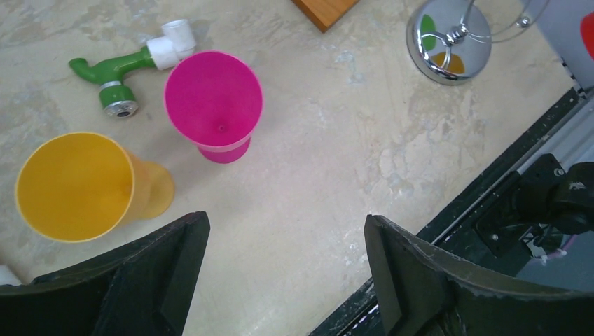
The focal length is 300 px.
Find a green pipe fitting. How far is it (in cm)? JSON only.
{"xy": [106, 73], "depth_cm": 36.6}
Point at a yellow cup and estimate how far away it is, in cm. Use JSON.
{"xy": [90, 189], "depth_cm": 28.3}
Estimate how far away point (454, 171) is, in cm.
48.4
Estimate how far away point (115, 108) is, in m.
0.359
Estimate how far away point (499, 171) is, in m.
0.500
